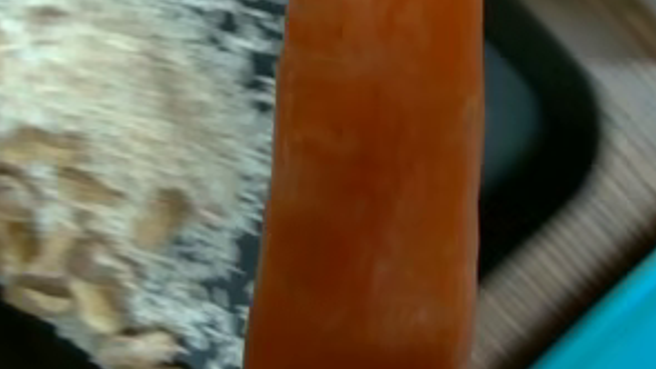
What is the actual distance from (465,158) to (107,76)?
16.7 cm

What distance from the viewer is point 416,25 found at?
7.7 centimetres

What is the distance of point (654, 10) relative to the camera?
205 millimetres

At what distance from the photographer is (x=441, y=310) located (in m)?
0.08

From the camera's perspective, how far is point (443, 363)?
75mm

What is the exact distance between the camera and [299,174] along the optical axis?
77 millimetres

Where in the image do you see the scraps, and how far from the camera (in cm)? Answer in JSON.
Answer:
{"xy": [54, 196], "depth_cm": 22.8}

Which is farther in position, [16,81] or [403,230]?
[16,81]

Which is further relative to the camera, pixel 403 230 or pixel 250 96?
pixel 250 96

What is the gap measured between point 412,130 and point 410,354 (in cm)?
2.3

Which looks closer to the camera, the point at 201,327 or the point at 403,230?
the point at 403,230

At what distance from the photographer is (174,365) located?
0.789 feet

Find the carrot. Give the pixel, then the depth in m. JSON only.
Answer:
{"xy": [365, 107], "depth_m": 0.076}

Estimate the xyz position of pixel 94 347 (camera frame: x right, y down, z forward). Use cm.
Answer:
(-7.7, 5.4, 23.9)

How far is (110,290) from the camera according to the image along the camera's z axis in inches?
9.21

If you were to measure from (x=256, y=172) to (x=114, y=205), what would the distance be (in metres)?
0.05

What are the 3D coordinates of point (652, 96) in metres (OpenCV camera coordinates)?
(0.096, -0.026, 0.211)

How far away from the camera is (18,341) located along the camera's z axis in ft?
0.80

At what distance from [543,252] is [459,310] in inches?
6.20
